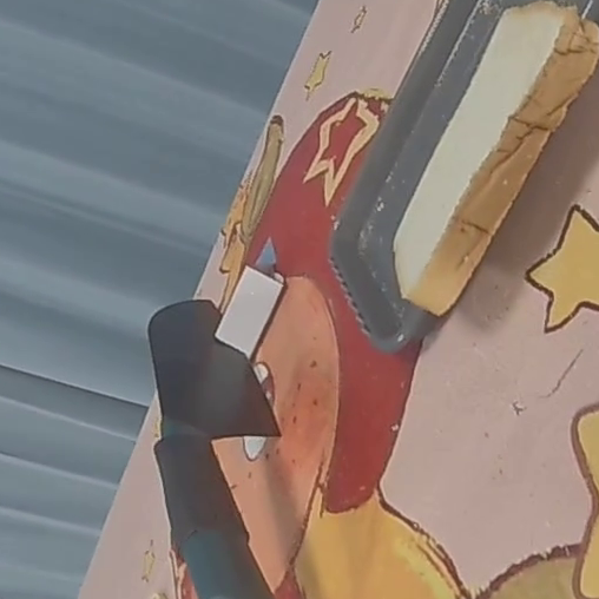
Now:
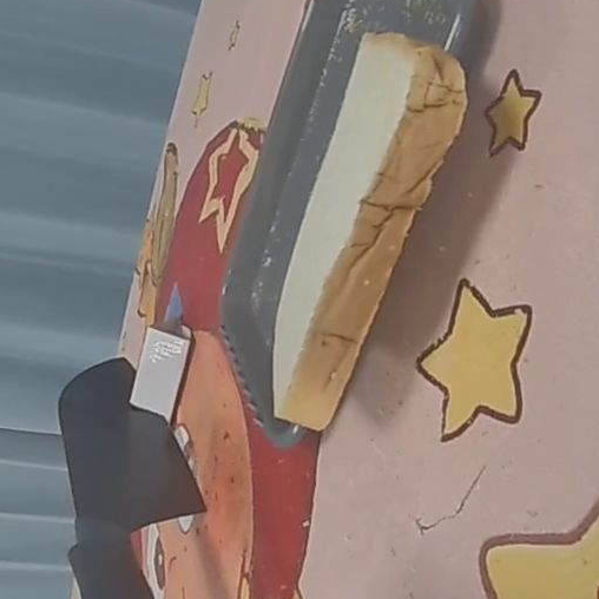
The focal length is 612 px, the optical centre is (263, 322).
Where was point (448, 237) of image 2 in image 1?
[565, 171]
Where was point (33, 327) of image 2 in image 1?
[98, 286]
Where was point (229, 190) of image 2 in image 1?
[341, 151]
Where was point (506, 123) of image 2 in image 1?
out of view
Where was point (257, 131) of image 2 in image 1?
[379, 99]
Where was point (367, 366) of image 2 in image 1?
[481, 275]
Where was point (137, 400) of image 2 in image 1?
[221, 335]
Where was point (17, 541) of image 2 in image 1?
[43, 494]
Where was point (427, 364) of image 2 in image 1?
[535, 275]
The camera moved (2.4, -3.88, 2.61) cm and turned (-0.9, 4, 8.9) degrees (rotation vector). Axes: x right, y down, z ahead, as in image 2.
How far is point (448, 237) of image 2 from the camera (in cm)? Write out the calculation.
Match in image 1: (565, 171)
Lens distortion: too large to triangulate
Estimated depth ≈ 14.9 cm
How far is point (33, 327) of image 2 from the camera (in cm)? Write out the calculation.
Match in image 1: (98, 286)
Lens distortion: too large to triangulate
Estimated depth ≈ 110.0 cm
